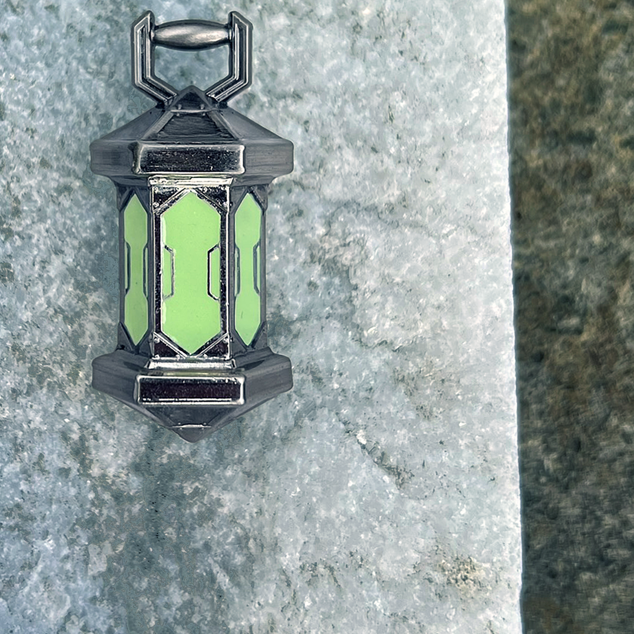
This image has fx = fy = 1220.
- From the image, estimate how long the green glass panel at (x=190, y=271) really is. Report lengths in centimetres.
- 2 cm
- What's the camera's distance to the green glass panel at (x=190, y=271), in centimetres?
- 14 cm
- I want to know how far the lantern roof is from the camera. Report lengths in centimetres.
- 14 cm
